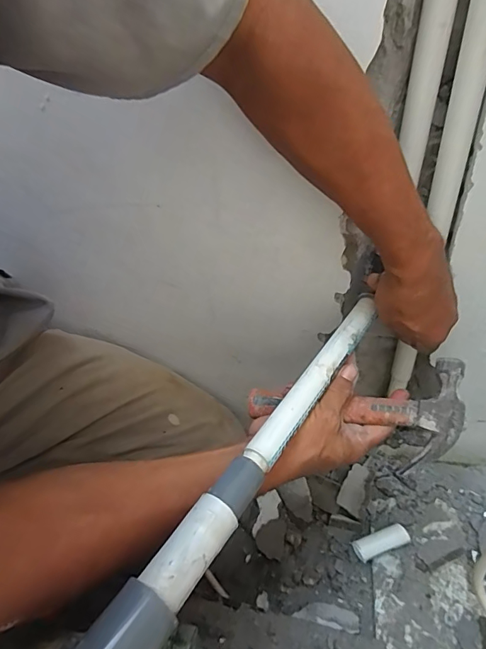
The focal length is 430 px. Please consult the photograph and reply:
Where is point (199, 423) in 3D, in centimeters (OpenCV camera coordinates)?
(-5.7, 12.9, 55.4)

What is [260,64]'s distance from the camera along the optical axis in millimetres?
289

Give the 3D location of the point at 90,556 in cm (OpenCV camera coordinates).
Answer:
(-10.2, 15.6, 28.6)

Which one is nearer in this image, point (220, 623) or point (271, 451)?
point (271, 451)

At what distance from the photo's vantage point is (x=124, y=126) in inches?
16.55

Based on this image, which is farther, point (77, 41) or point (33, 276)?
point (33, 276)

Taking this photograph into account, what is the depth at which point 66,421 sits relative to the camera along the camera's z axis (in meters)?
0.480

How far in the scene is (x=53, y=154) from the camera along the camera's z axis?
0.452m

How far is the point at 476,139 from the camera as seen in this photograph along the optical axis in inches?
14.78

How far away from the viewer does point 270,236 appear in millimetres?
473

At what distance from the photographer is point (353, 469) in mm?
623

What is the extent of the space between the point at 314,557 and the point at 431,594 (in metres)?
0.145

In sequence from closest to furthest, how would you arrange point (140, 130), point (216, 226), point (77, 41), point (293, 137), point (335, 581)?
point (77, 41)
point (293, 137)
point (140, 130)
point (216, 226)
point (335, 581)

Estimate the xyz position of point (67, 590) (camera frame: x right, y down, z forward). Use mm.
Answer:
(-113, 170, 274)

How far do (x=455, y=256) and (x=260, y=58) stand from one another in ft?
0.932

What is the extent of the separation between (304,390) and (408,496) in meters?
0.347

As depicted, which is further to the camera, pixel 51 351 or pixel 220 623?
pixel 51 351

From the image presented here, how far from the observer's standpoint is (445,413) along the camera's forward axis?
0.408m

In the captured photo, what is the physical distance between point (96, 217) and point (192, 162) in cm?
13.9

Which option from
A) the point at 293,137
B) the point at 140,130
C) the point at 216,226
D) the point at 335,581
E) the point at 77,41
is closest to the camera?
the point at 77,41

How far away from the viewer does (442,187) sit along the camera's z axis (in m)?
0.440

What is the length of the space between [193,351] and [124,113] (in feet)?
1.026

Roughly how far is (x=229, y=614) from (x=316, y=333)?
32.9 cm
